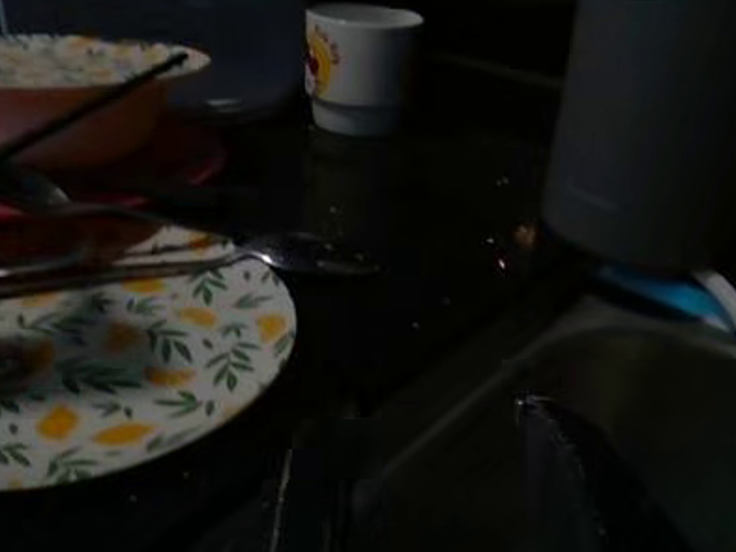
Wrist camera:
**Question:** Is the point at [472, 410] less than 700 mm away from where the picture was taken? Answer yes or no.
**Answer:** Yes.

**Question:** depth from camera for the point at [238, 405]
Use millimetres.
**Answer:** Approximately 277 mm.

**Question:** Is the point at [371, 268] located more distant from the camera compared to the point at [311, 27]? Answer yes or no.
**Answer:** No.

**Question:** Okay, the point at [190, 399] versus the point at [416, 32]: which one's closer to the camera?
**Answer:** The point at [190, 399].

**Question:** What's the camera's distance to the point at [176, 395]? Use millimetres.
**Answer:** Approximately 287 mm.

